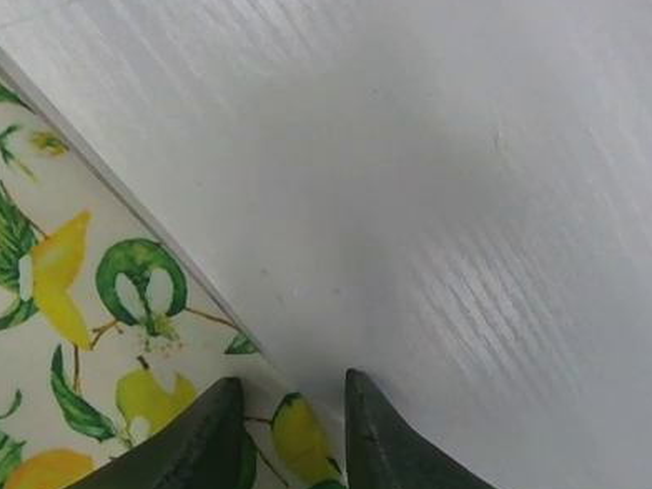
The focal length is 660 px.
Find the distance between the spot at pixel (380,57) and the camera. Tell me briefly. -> The camera sees the spot at pixel (380,57) at a depth of 5.2in.
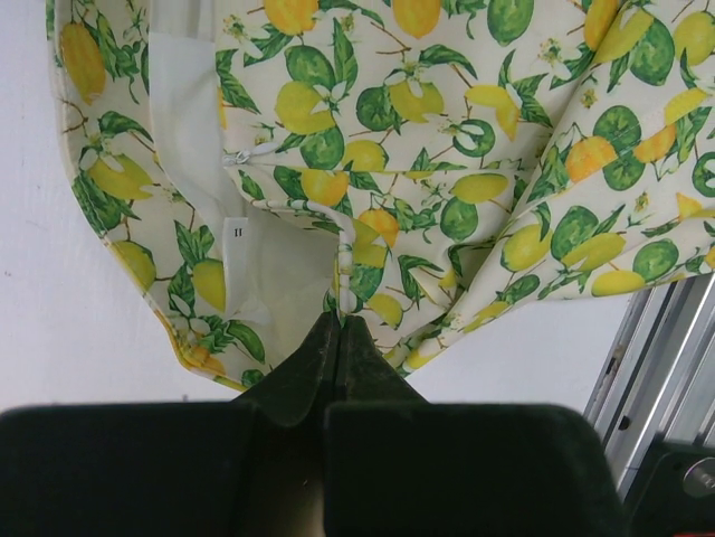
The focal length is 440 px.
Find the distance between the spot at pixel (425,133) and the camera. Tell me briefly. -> The camera sees the spot at pixel (425,133) at a depth of 7.5in.
